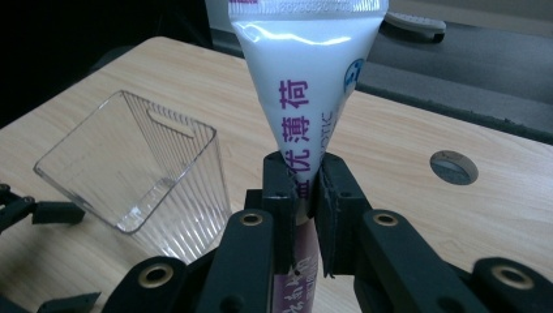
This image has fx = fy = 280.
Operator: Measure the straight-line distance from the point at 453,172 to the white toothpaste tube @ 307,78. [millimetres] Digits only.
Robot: 317
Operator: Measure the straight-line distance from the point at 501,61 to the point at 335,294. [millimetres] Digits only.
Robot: 1727
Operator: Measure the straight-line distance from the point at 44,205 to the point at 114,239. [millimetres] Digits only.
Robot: 68
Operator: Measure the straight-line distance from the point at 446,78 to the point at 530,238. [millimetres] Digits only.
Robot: 1328
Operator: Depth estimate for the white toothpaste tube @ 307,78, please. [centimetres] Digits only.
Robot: 7.3
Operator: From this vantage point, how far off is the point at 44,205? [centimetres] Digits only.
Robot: 26.2
